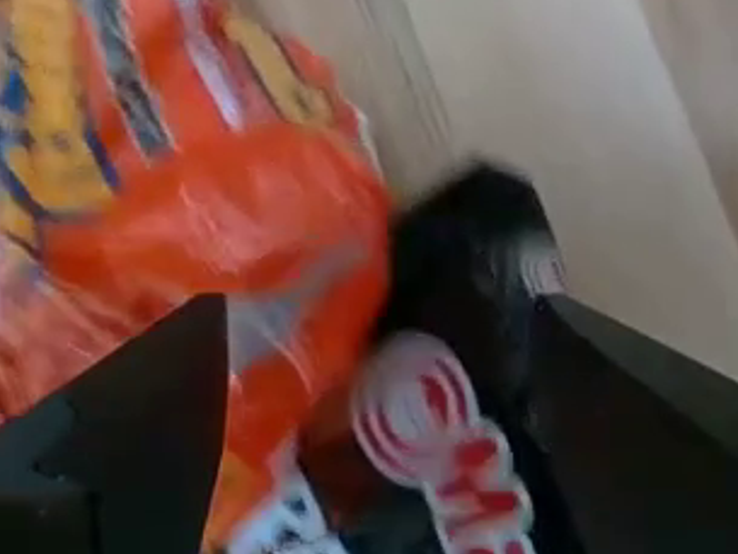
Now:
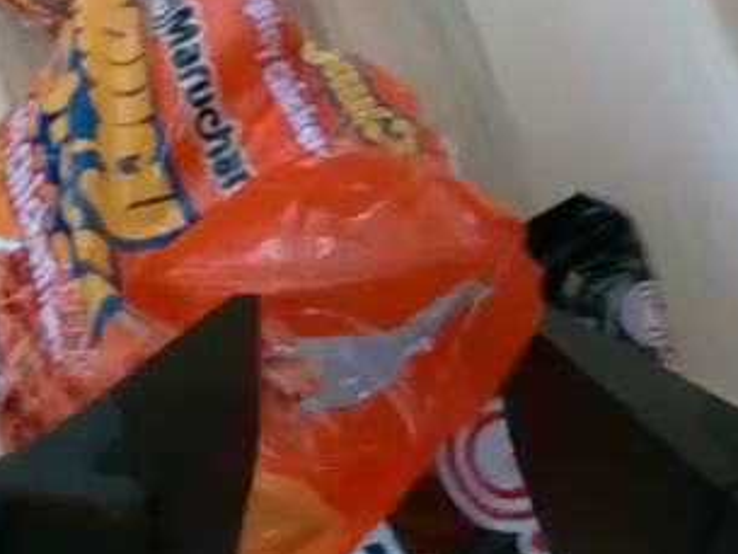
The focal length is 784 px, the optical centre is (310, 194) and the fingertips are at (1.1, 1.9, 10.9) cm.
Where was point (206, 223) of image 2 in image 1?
[127, 200]
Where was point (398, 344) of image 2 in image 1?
[294, 309]
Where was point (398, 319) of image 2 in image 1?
[296, 286]
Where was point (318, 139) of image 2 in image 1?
[237, 113]
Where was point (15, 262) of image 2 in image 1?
out of view
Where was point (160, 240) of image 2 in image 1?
[84, 213]
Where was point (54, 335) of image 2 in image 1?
out of view
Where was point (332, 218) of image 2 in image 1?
[244, 195]
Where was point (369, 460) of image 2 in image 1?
[272, 419]
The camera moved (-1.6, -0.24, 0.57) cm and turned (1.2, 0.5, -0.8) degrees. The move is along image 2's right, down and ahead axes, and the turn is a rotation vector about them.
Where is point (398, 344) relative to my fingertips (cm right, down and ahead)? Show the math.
In image 1: (294, 309)
Lens distortion: small
With the camera's turn undone = (294, 309) rotated by (-1.2, -0.5, 0.8) degrees = (285, 326)
Parallax in x = 285 - 398 = -113 px
Pixels from centre = 285 - 310 = -25 px
Depth = (focal length * move right - pixels from centre * move ahead) / parallax = (784 * (-1.6) - (-25) * 0.57) / (-113) = (-1254.4 - (-14.25)) / (-113) = -1240.15 / (-113) = 11.0 cm
Right of the camera = (x - centre x) * depth / focal length = (398 - 310) * 11.0 / 784 = 1.2 cm
Down from the camera = (y - centre y) * depth / focal length = (344 - 194) * 11.0 / 784 = 2.1 cm
Offset = (right, down, depth) - fingertips = (1.2, 2.1, 11.0) - (1.1, 1.9, 10.9) = (0.1, 0.2, 0.1) cm
Between the fingers? yes
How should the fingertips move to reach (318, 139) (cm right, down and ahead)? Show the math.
In image 1: (237, 113)
Lens distortion: small
With the camera's turn undone = (237, 113) rotated by (-1.2, -0.5, 0.8) degrees = (231, 128)
Parallax in x = 231 - 318 = -87 px
Pixels from centre = 231 - 310 = -79 px
Depth = (focal length * move right - pixels from centre * move ahead) / parallax = (784 * (-1.6) - (-79) * 0.57) / (-87) = (-1254.4 - (-45.03)) / (-87) = -1209.37 / (-87) = 13.9 cm
Right of the camera = (x - centre x) * depth / focal length = (318 - 310) * 13.9 / 784 = 0.1 cm
Down from the camera = (y - centre y) * depth / focal length = (139 - 194) * 13.9 / 784 = -1.0 cm
Offset = (right, down, depth) - fingertips = (0.1, -1.0, 13.9) - (1.1, 1.9, 10.9) = (-1.0, -2.9, 3.0) cm
Between the fingers? no
